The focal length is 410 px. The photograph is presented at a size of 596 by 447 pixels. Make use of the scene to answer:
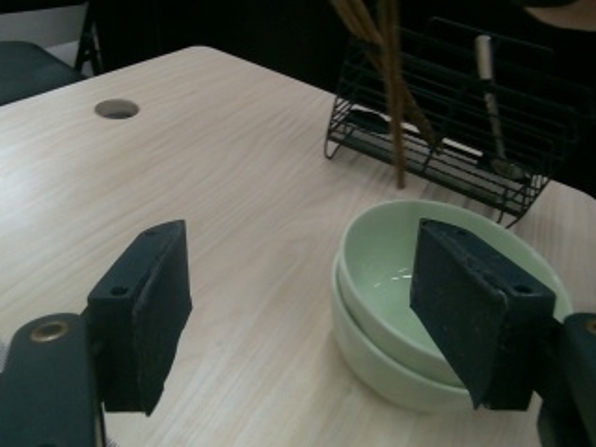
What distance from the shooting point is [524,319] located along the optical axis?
7.2 centimetres

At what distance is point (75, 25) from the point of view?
151.8cm

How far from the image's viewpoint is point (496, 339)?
74 mm

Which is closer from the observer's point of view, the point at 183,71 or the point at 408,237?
the point at 408,237

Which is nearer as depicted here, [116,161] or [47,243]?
[47,243]

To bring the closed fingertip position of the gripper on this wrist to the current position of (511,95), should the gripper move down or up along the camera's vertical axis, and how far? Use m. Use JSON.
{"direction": "up", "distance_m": 0.113}

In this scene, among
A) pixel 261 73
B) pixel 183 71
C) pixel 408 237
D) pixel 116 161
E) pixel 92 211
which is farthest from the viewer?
pixel 261 73

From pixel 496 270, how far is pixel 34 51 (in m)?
1.30

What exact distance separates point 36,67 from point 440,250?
118.3 cm

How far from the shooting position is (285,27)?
3.760ft

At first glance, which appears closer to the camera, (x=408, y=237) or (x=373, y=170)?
(x=408, y=237)

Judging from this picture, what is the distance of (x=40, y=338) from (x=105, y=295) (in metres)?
0.01

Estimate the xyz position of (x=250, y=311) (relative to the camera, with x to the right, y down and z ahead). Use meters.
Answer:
(-0.034, 0.062, 0.283)

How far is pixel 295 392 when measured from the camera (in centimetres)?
24.6

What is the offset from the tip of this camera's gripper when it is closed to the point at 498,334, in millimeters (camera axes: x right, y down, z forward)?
(35, 12, -41)

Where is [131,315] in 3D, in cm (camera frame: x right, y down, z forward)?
(-2.7, 1.5, 6.4)

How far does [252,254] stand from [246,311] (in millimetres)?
57

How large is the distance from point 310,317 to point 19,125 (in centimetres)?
35.6

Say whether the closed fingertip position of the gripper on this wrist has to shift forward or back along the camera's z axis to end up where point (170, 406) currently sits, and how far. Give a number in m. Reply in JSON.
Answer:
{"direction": "forward", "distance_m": 0.109}

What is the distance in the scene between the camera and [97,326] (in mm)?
64

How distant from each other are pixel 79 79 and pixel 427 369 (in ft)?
3.53

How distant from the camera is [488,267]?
8.1 cm

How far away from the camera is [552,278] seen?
0.788 feet

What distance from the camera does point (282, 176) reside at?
1.360 ft

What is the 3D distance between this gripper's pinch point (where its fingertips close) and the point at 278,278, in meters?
0.20

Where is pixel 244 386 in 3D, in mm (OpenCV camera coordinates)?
(-32, 99, 242)

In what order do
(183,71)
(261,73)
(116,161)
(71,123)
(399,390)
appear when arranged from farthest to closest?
(261,73) → (183,71) → (71,123) → (116,161) → (399,390)
